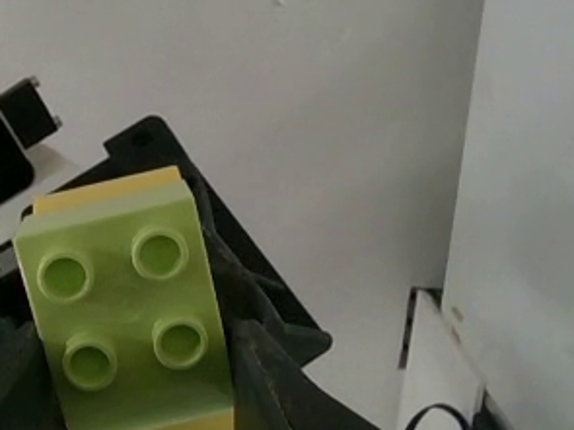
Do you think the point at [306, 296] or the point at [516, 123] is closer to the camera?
point at [516, 123]
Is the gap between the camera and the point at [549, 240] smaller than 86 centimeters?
Yes
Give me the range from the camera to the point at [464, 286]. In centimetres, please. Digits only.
69.0
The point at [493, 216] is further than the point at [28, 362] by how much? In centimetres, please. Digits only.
51.5
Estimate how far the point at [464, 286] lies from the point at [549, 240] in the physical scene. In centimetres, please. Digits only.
16.9
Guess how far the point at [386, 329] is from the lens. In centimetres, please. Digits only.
83.3
